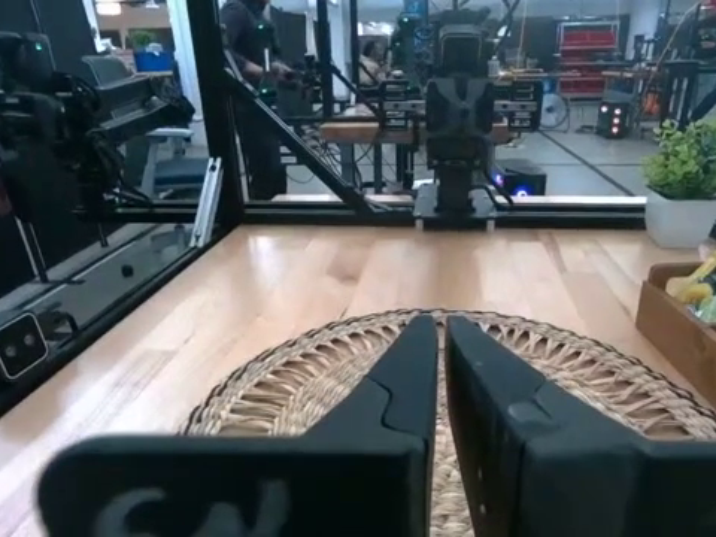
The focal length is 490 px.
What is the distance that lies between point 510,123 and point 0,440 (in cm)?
56.7

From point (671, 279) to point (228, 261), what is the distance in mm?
521

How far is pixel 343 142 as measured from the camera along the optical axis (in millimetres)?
2037

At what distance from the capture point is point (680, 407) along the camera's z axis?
33.7cm

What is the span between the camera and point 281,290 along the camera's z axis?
1.882 feet

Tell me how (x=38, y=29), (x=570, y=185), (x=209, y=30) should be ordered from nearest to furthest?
1. (x=209, y=30)
2. (x=38, y=29)
3. (x=570, y=185)

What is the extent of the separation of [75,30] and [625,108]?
182.69 inches

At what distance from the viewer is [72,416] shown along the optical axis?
0.38 metres

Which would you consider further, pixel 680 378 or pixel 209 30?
pixel 209 30

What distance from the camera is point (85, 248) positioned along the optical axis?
3.23 meters

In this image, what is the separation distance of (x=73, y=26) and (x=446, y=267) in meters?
2.97

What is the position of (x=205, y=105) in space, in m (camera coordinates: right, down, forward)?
(-0.229, -0.246, 0.735)

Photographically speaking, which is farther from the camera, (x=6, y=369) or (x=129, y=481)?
(x=6, y=369)

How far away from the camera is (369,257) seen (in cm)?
65.3

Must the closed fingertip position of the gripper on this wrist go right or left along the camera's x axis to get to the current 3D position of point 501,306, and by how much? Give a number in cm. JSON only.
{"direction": "right", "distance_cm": 13.6}

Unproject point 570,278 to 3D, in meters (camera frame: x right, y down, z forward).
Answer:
(0.252, 0.012, 0.556)

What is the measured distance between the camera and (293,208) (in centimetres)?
82.6

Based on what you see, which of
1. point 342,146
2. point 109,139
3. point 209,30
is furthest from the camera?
point 342,146

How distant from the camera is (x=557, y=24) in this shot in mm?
4454

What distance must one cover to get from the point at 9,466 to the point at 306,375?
0.21m

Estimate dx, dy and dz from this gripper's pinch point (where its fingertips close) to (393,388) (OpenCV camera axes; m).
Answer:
(-0.011, 0.000, -0.037)

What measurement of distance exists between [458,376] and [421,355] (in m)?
0.01

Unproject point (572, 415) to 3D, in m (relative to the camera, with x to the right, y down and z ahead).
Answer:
(0.029, 0.020, 0.063)

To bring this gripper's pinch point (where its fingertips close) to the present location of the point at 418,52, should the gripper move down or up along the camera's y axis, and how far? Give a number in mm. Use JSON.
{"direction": "up", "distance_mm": 294}

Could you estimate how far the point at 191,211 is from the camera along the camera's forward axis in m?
0.84

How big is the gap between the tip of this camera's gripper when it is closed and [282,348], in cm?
35.3

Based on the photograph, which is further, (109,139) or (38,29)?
(38,29)
